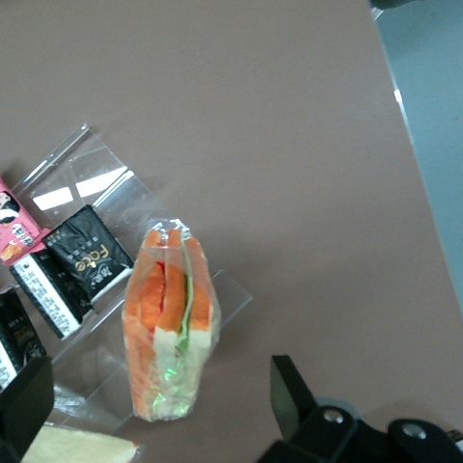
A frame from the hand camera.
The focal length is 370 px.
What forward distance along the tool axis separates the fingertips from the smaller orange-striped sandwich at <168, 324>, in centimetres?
4.5
